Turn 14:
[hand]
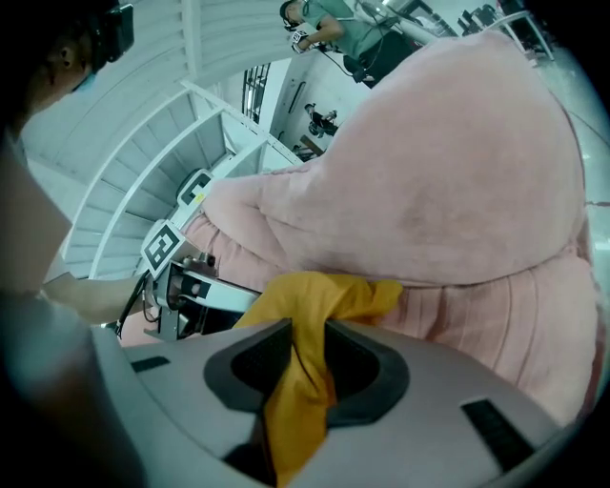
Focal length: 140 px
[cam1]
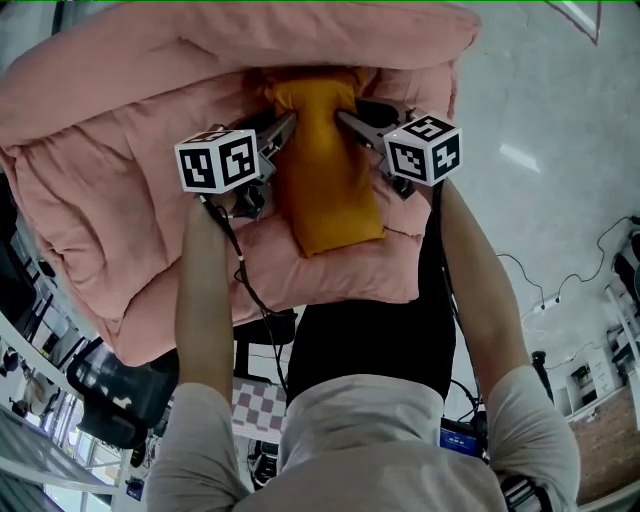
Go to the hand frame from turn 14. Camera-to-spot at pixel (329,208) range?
0.142 metres

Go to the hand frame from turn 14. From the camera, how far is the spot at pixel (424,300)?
0.112 metres

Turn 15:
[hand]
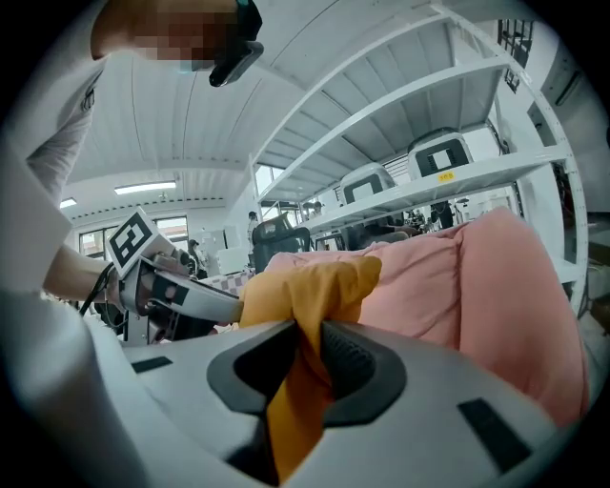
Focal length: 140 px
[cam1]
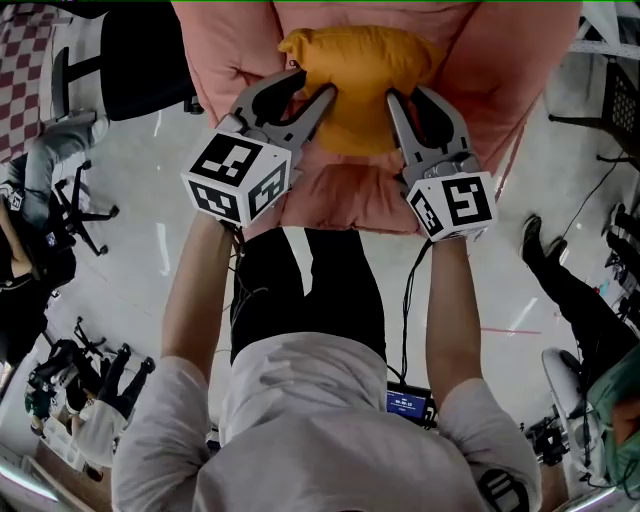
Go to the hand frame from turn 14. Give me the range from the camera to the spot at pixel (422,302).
0.113 metres

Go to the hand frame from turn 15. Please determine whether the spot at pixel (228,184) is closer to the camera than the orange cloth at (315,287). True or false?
False

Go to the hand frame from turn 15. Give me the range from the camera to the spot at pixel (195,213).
3.462 metres

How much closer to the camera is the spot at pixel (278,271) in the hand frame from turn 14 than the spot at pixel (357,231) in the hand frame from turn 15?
1.252 metres

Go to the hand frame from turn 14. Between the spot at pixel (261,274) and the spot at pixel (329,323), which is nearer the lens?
The spot at pixel (329,323)

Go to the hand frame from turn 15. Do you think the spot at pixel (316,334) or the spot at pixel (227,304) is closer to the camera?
The spot at pixel (316,334)

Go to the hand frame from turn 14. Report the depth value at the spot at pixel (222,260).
0.384 metres

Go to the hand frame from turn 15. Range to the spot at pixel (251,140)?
2.192 metres

